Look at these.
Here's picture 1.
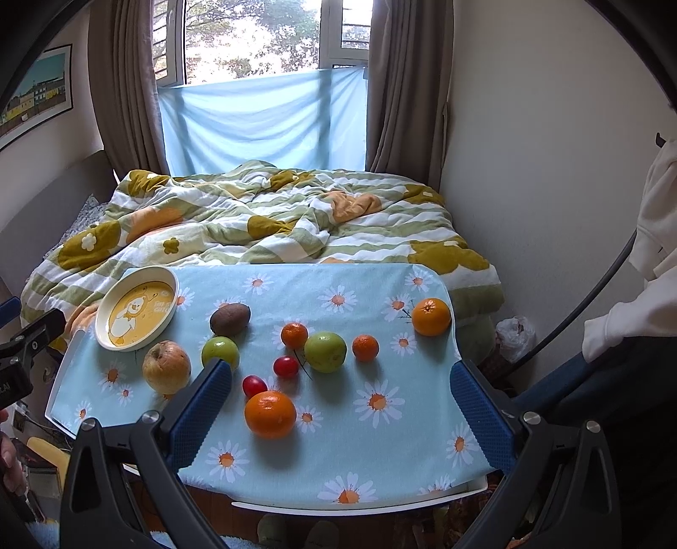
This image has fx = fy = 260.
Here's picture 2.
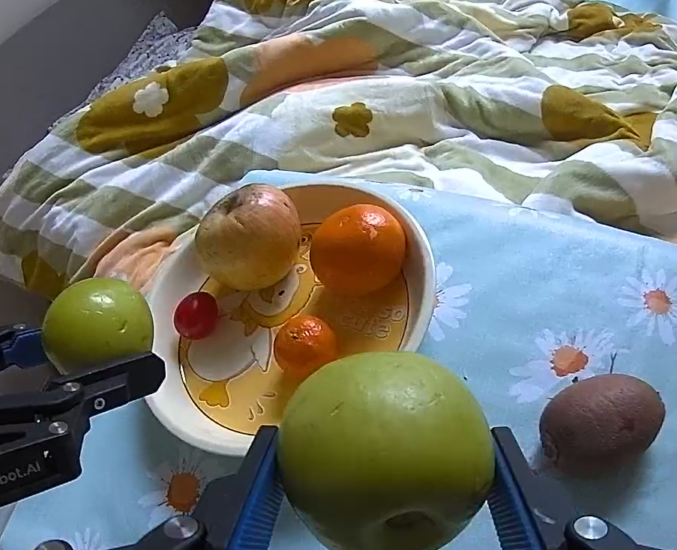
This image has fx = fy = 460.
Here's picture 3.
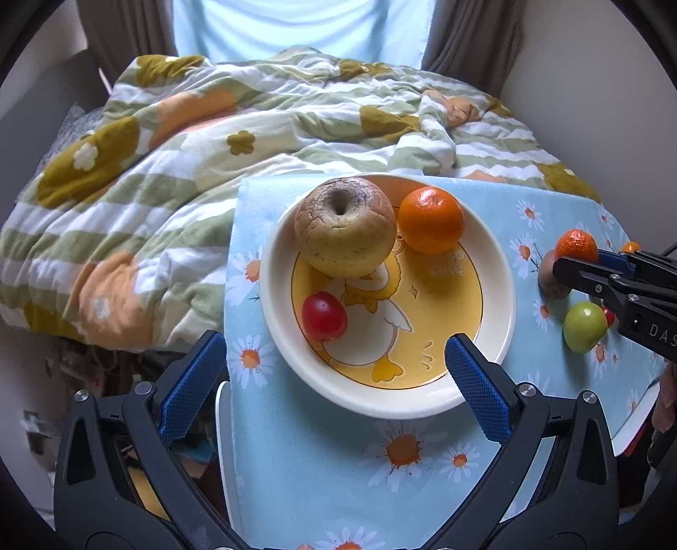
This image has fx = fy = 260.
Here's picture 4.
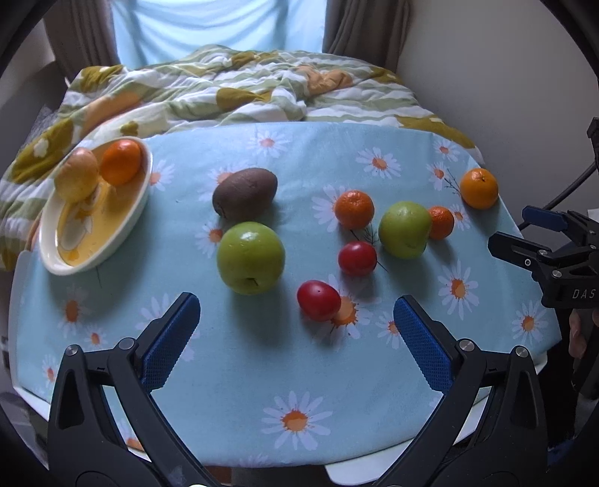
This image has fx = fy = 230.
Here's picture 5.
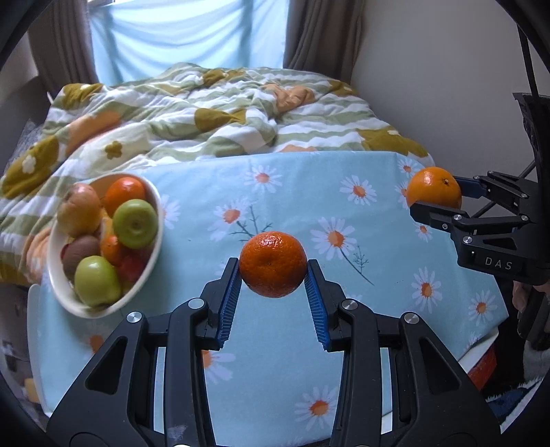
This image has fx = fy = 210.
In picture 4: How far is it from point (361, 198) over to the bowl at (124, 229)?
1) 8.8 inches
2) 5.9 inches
1)
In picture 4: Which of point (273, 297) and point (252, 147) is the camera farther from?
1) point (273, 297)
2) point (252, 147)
2)
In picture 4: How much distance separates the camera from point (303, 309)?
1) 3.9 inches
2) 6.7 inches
2)
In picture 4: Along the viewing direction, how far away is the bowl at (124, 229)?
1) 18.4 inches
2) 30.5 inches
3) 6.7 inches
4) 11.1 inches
3)
